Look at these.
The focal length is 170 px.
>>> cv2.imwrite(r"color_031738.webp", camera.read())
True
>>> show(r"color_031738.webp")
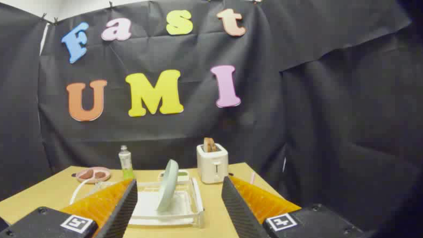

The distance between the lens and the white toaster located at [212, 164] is 28.7 in.
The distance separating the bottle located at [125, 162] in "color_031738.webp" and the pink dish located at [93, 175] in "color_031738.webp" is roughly 8.8 in.
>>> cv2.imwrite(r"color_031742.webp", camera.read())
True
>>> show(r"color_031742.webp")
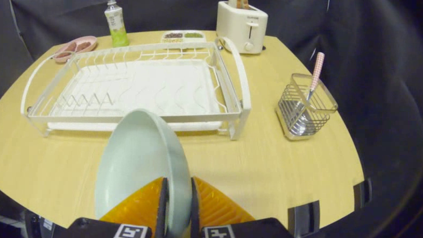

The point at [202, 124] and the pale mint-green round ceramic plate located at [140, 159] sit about 5.0 in from each other.
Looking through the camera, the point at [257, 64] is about 19.4 in away.
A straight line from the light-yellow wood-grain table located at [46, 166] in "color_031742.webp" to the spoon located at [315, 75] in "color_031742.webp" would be 20.9 in long.
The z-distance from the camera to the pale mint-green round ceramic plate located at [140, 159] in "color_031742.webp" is 7.9 in.
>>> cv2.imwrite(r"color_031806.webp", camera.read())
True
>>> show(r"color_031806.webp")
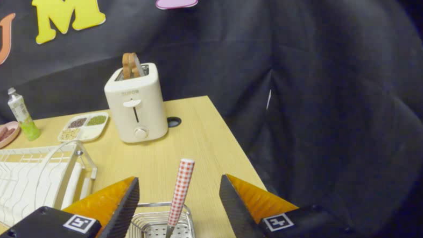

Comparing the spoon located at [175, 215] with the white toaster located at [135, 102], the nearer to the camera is the spoon.
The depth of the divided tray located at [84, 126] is 16.4 in.
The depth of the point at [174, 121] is 18.2 in.
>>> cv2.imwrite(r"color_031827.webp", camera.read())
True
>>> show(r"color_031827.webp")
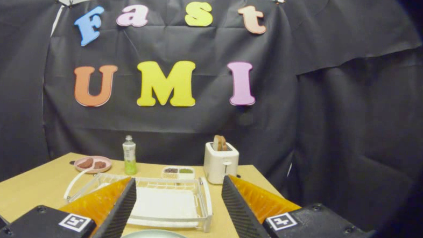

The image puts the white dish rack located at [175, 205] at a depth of 19.4 in.
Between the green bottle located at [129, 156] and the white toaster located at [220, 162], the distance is 15.9 in.
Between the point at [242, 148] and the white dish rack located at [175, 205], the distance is 26.8 in.
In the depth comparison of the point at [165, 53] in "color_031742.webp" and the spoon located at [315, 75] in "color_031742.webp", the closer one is the spoon located at [315, 75] in "color_031742.webp".
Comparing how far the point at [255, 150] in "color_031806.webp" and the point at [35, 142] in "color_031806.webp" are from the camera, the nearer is the point at [35, 142] in "color_031806.webp".
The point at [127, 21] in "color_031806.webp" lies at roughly 19.5 in from the camera.
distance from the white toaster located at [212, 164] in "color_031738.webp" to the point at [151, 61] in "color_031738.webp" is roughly 31.6 in
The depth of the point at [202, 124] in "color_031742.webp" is 11.5 in.
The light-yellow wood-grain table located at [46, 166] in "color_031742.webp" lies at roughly 7.6 in from the camera.
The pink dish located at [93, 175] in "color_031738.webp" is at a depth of 27.6 in.
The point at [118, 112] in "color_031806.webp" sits 12.9 in from the camera.
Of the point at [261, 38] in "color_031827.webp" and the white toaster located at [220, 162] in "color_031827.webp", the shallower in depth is the white toaster located at [220, 162] in "color_031827.webp".
